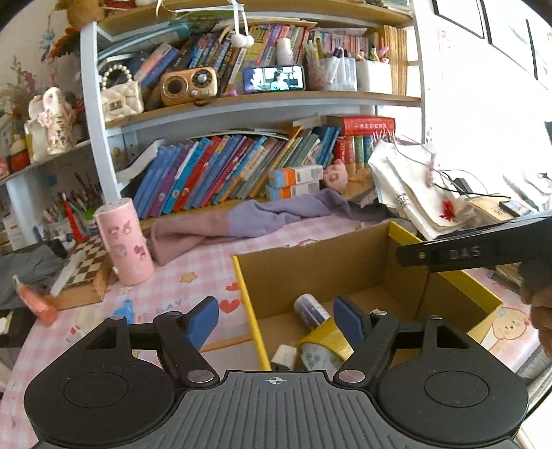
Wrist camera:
If I drew a straight line from the pink cylinder cup seen at x=124, y=242 to point x=347, y=214, how long would it be? In cm, please.
53.2 cm
Is the camera closer to the pink cylinder cup seen at x=124, y=242 than to the yellow tape roll seen at x=323, y=347?
no
I want to know how far the small white block seen at x=285, y=356 is from the camera. In cm, please.
26.8 cm
point x=347, y=214 further from lens than point x=300, y=271
yes
Can you tell how far point x=209, y=343 is from the camera? In cm, please.
32.7 cm
Of point x=239, y=121 and point x=140, y=330, which one is farther from the camera?
point x=239, y=121
